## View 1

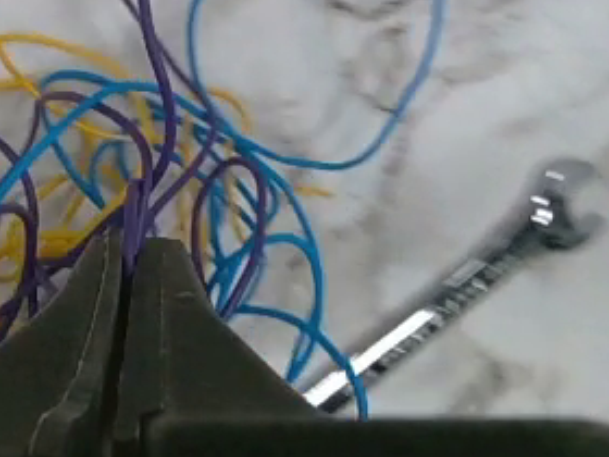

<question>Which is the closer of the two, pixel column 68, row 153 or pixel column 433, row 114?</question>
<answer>pixel column 68, row 153</answer>
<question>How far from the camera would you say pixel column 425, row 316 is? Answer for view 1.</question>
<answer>10.5 in</answer>
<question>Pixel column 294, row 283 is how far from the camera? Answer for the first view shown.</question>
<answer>9.6 in</answer>
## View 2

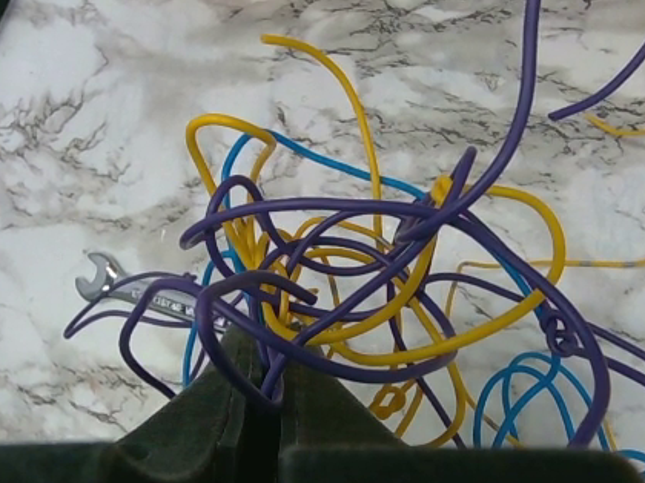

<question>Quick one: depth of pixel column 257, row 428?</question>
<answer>3.4 in</answer>
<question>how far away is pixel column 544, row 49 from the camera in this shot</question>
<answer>8.9 in</answer>
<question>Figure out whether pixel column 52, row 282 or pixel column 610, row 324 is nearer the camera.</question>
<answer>pixel column 610, row 324</answer>
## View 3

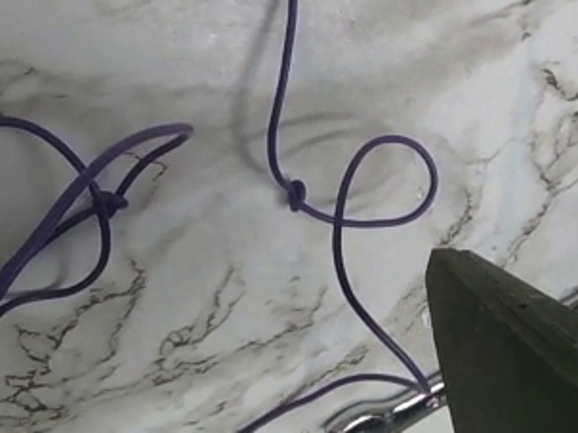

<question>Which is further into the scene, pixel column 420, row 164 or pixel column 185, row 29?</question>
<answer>pixel column 420, row 164</answer>
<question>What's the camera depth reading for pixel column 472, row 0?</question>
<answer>7.5 in</answer>
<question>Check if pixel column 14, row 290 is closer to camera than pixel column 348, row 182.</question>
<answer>yes</answer>
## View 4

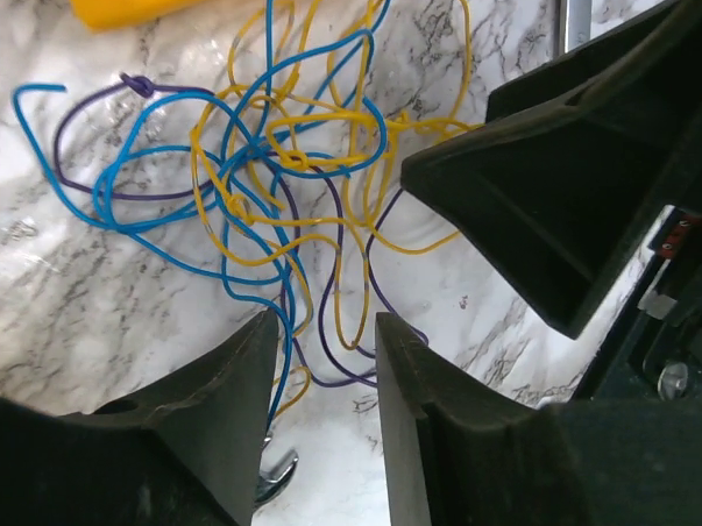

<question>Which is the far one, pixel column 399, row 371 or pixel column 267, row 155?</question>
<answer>pixel column 267, row 155</answer>
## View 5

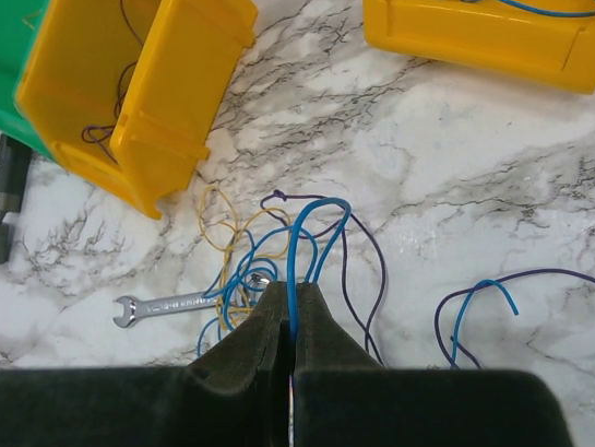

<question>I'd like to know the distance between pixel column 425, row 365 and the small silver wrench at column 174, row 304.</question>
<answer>7.3 in</answer>
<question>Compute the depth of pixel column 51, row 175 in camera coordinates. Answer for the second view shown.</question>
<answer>13.1 in</answer>
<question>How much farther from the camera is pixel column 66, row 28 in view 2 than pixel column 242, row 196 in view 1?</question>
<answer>4.7 in</answer>
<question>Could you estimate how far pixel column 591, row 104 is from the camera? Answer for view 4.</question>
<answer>3.9 in</answer>
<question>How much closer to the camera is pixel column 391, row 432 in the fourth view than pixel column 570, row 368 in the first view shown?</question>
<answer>7.7 in</answer>
